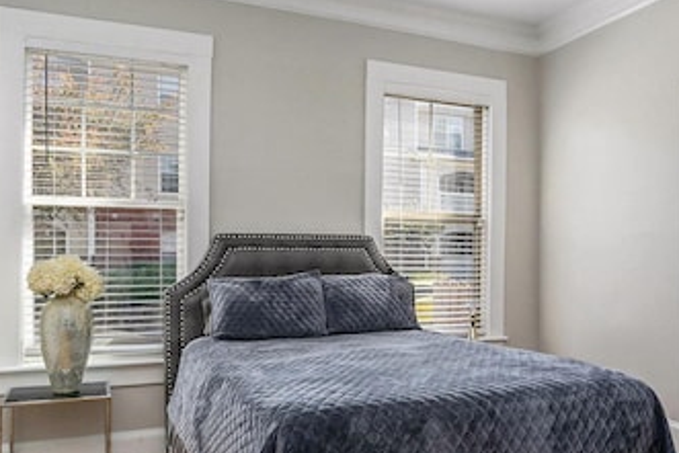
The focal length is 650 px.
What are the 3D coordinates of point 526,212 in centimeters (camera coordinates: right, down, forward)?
(149, -11, 497)

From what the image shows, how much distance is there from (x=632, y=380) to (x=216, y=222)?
2.63 metres

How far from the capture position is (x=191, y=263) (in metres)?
4.06

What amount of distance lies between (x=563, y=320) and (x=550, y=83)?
1.85 meters

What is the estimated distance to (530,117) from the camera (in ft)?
16.5

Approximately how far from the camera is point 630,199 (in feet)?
13.5

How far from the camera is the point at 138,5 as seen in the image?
159 inches

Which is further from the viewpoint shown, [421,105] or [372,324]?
[421,105]

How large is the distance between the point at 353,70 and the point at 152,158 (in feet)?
4.77

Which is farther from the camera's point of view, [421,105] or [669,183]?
[421,105]

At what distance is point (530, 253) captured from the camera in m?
4.98

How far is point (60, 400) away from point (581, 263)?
340 centimetres

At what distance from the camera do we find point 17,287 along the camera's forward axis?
3755mm

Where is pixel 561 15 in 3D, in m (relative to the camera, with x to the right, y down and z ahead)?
(1.67, -1.57, 4.72)

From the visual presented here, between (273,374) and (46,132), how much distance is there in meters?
2.27

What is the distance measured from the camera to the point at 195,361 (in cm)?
314

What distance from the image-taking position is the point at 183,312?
149 inches

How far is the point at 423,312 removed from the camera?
471 cm

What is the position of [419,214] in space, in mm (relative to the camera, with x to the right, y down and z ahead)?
(602, -86, 4703)

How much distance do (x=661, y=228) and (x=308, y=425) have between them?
115 inches

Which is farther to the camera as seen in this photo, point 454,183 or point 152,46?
point 454,183
